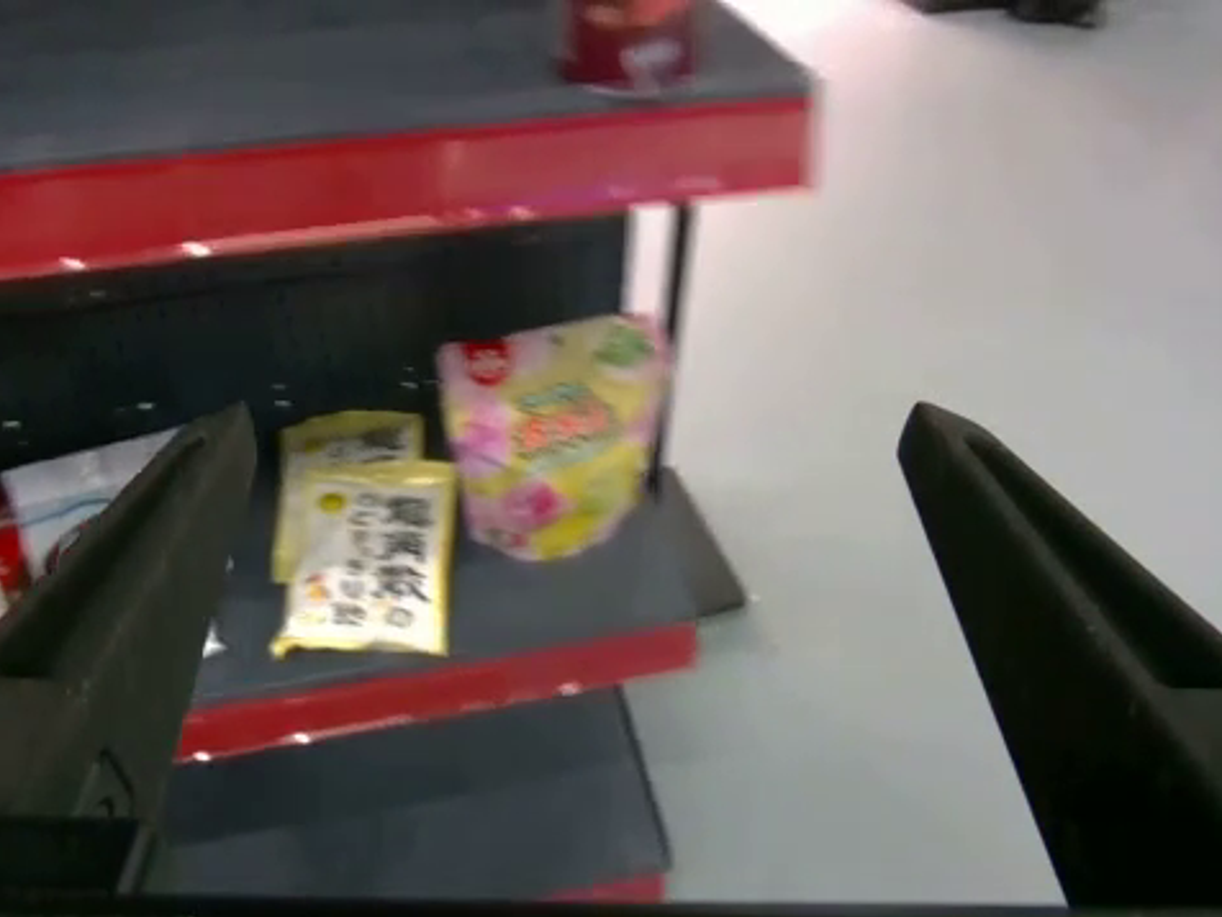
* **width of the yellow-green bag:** 162 millimetres
